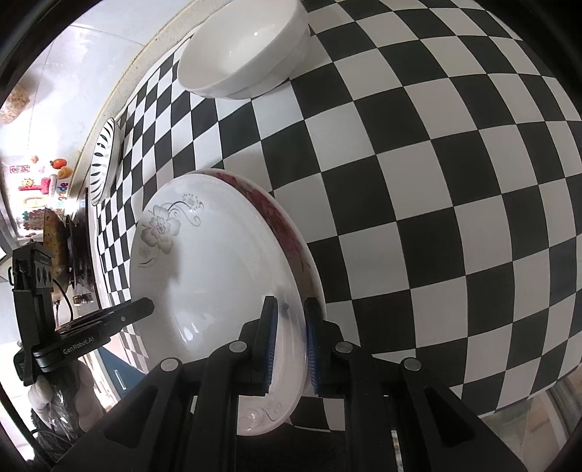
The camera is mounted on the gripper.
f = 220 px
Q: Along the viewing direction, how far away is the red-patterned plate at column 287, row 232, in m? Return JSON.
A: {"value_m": 0.114}
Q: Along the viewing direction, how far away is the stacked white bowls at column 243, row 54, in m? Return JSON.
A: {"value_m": 0.173}
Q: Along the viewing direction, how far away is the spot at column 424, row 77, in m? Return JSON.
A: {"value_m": 0.107}
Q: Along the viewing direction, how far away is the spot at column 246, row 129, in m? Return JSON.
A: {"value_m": 0.181}
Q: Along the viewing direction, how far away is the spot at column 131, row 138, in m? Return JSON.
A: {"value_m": 0.292}
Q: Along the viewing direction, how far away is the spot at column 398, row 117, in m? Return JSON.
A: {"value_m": 0.123}
